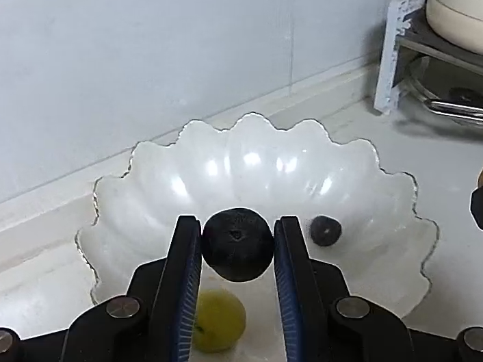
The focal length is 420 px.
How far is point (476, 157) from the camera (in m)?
0.484
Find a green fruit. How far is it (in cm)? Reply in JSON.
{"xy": [220, 313], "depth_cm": 26.8}
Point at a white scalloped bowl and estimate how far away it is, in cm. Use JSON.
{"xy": [262, 167], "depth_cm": 43.0}
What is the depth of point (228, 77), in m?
0.451
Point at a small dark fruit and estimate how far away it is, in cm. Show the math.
Location: (239, 248)
Edge pixels: (238, 208), (238, 281)
Size in the image = 281 - 208 = 73 px
Physical size: about 2.2 cm
Depth = focal length * physical size / size in the image = 420 * 2.2 / 73 = 12.7 cm
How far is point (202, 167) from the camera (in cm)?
42.0
